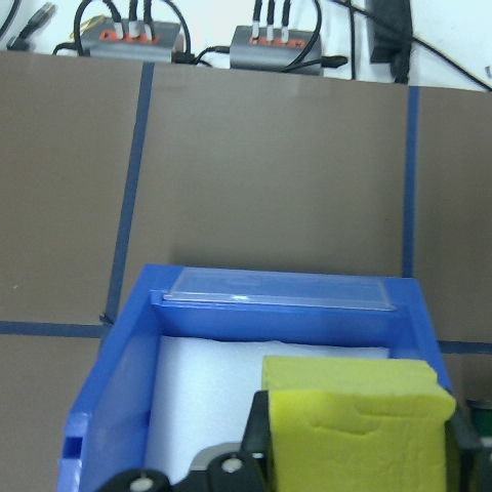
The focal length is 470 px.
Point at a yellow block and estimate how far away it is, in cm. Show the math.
Position in the image: (358, 422)
Endpoints: (271, 423), (443, 423)
Apparent size = 443 - 271 = 172 px
Actual size ≈ 4.8 cm
Distance from the camera = focal length × actual size / apparent size = 470 × 4.8 / 172 = 13.1 cm
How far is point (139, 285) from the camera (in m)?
0.346
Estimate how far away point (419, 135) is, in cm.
45.4
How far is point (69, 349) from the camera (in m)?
0.387
